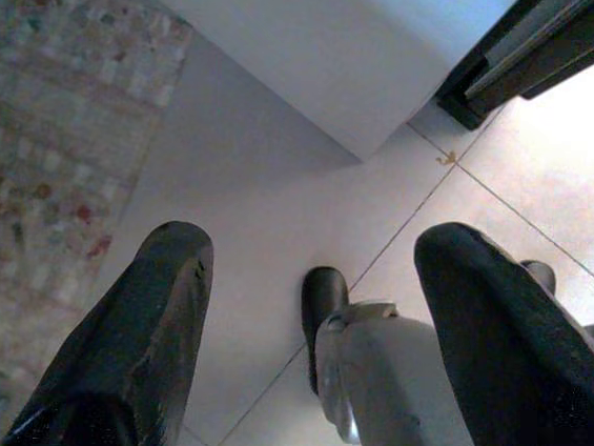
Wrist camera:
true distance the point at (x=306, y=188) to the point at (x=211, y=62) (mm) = 241
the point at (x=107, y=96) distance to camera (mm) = 646
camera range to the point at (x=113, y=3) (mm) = 648
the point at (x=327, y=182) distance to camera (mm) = 630
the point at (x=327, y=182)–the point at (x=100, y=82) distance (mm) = 382
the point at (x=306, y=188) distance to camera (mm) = 631
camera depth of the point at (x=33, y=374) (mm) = 642
